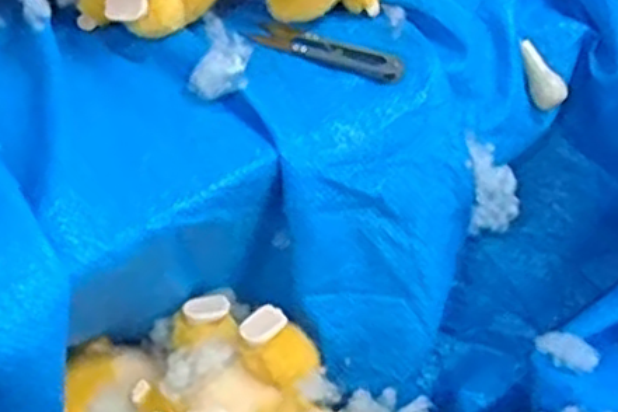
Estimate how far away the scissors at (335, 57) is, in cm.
53.9
